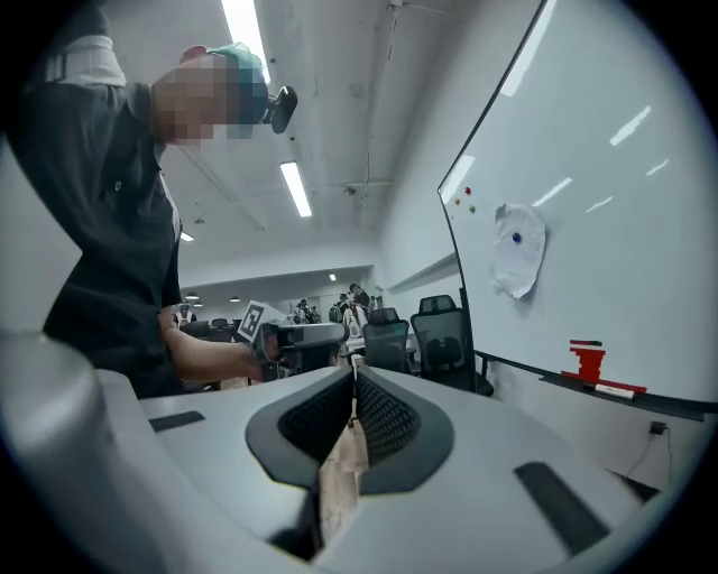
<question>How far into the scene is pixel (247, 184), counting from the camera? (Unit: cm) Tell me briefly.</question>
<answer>The depth of pixel (247, 184) is 213.3 cm.</answer>
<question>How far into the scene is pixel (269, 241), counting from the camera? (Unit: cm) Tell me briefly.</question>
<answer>The depth of pixel (269, 241) is 360.6 cm.</answer>
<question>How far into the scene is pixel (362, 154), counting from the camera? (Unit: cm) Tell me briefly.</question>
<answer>The depth of pixel (362, 154) is 202.7 cm.</answer>
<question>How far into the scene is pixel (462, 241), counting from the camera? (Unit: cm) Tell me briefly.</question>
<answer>The depth of pixel (462, 241) is 74.0 cm.</answer>
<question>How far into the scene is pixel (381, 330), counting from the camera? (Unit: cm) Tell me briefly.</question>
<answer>The depth of pixel (381, 330) is 175.3 cm.</answer>
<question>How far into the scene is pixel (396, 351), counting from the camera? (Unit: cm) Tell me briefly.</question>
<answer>The depth of pixel (396, 351) is 163.9 cm.</answer>
